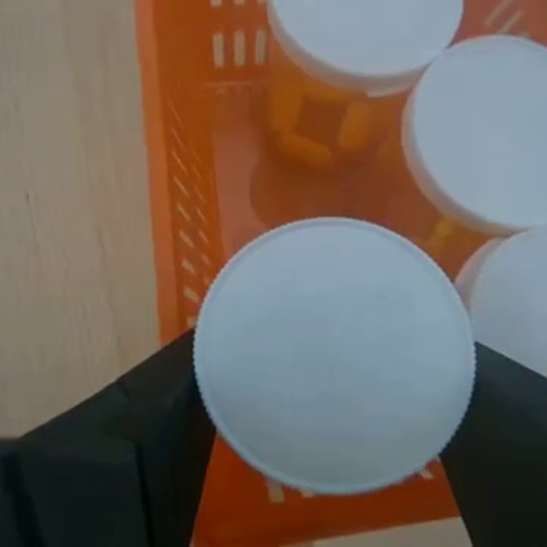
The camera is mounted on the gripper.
Question: What's the range from the camera to the basket @ (228, 190)?
Answer: 0.168 m

Question: Could you tell me the width of the white cap @ (333, 350)?
Answer: 0.047 m

